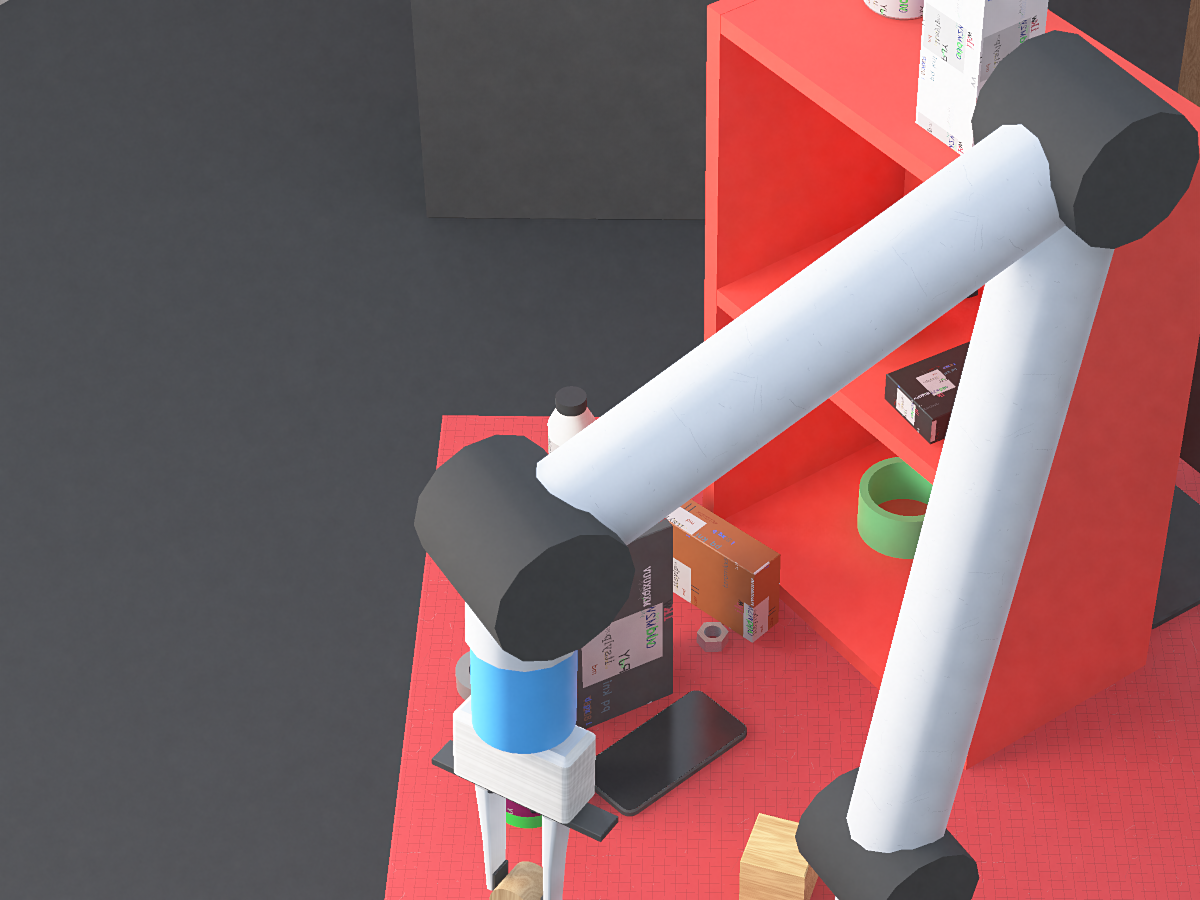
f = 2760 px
(1) Find the distance between the nut seen at [712, 631] and the camera.
Solution: 8.4 feet.
(2) How far off is the block seen at [774, 863] from whoever took this picture?
Solution: 7.5 feet.
(3) From where this photo was taken, how far away is the box seen at [724, 571]?
Solution: 8.3 feet.
(4) How far is the box seen at [724, 571] located from the nut seen at [712, 631]?
Solution: 0.2 feet.
